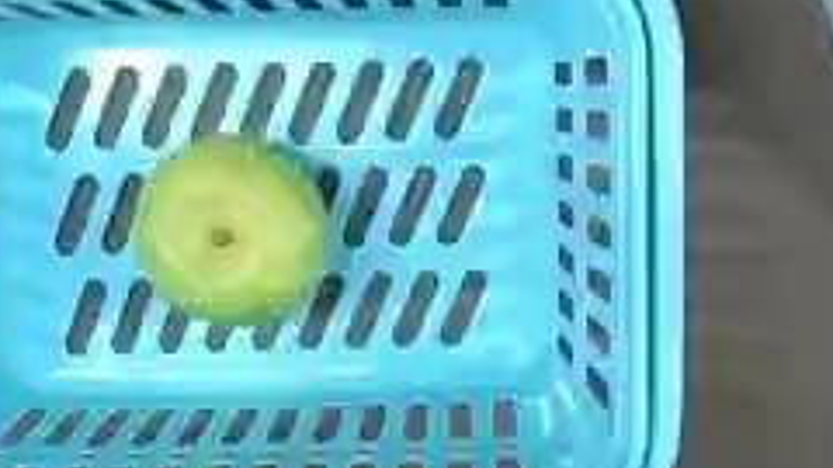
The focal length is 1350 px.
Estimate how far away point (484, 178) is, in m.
0.609
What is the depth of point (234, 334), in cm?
62.6
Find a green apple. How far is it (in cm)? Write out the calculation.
Location: (234, 223)
Edges: (137, 230), (331, 230)
Size in pixels = 331 - 137 = 194 px
True size ~ 8.0 cm
Distance = focal length * true size / size in pixels = 1350 * 8.0 / 194 = 55.7 cm
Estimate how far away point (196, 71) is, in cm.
60.0
